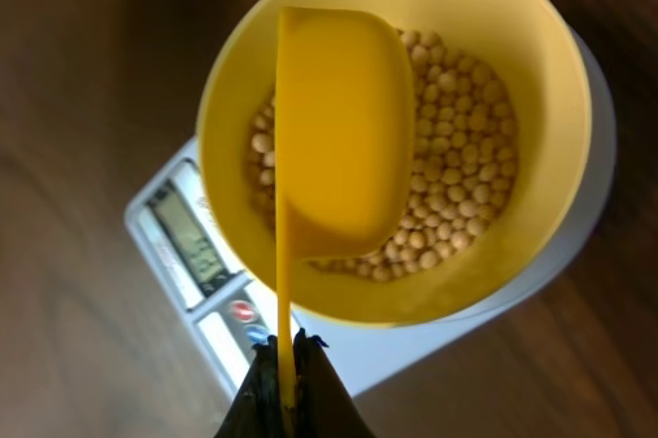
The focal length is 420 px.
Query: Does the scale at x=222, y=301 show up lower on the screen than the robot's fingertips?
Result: No.
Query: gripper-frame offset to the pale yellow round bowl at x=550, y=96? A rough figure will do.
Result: Move the gripper 3 inches to the right, 2 inches up and 3 inches forward.
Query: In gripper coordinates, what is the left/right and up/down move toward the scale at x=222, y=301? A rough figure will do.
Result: Aligning the claw with the scale at x=222, y=301 in gripper coordinates takes 1 inch to the left and 2 inches down.
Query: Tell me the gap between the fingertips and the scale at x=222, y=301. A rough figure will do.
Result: Approximately 5 inches.
